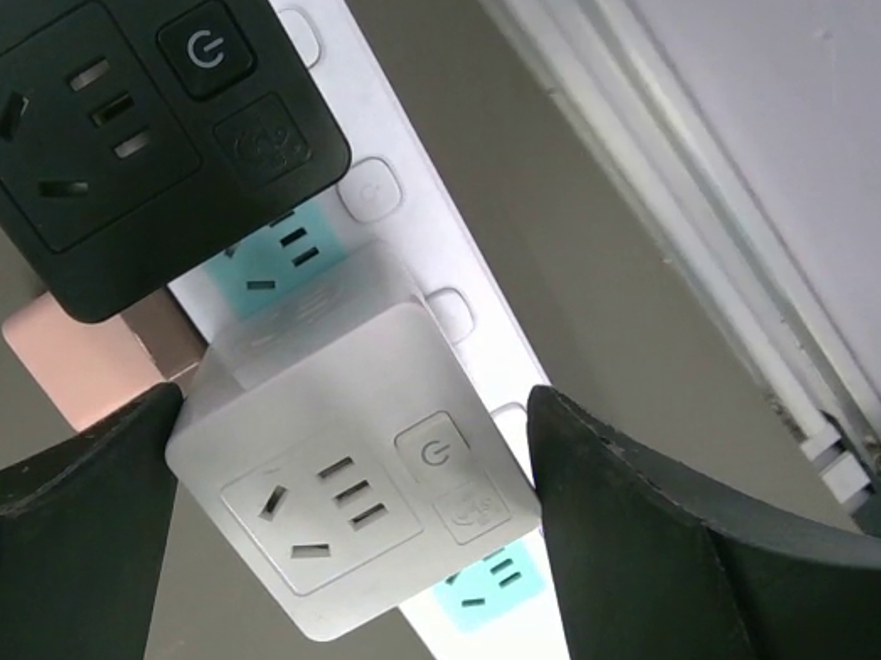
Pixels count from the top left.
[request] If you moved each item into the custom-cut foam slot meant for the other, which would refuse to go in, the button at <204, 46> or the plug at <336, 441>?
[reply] the plug
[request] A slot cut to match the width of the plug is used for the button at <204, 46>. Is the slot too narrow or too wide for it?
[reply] too wide
